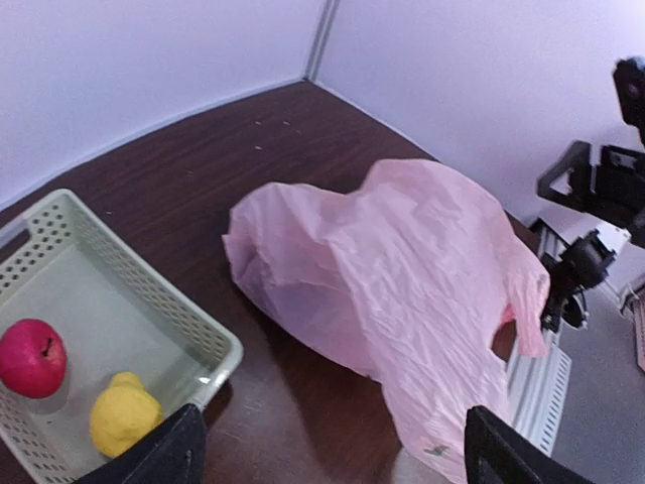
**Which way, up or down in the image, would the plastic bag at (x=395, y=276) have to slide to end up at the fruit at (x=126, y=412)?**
down

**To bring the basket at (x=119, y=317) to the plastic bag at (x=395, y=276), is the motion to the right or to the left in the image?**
right

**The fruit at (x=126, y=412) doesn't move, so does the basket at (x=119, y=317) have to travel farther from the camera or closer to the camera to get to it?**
closer

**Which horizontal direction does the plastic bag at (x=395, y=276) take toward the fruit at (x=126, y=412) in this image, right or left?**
left

